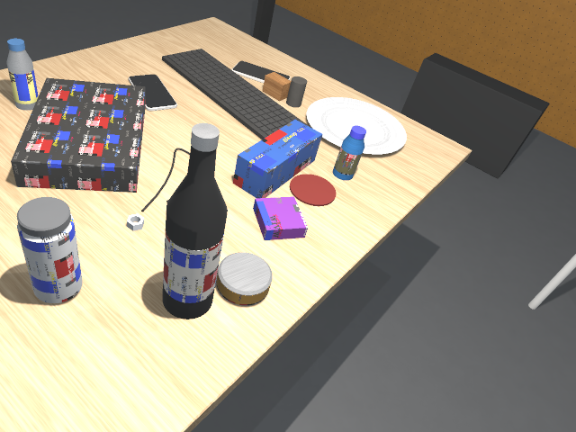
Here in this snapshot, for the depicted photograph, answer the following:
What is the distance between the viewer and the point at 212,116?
1.080 meters

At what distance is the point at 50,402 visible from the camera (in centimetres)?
54.5

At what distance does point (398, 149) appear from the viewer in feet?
3.635

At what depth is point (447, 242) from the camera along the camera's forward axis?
2022 mm

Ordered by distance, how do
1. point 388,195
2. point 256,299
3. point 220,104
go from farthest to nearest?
point 220,104 > point 388,195 > point 256,299

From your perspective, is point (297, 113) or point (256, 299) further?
point (297, 113)

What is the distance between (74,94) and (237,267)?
0.530 meters

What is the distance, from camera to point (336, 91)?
1296 millimetres

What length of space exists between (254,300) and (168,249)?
17.3 centimetres

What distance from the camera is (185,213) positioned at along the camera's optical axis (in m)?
0.542

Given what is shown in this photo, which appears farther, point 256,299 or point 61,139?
point 61,139

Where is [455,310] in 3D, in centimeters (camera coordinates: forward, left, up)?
(175.2, -60.8, -34.2)

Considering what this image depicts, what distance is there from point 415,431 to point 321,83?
3.372ft

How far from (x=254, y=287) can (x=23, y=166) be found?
445 millimetres

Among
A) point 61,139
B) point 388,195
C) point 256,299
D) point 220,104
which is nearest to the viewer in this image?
point 256,299

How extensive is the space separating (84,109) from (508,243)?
1846 mm

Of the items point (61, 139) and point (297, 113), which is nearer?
point (61, 139)

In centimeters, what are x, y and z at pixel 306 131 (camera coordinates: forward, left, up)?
(97.7, -3.8, 17.5)

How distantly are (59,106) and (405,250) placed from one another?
4.709ft

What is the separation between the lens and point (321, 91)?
1280 mm

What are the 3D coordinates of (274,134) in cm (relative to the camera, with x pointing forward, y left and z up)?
(94.5, 2.8, 16.5)

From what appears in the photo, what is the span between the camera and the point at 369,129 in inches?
46.18

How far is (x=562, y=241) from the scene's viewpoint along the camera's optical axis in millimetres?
2194
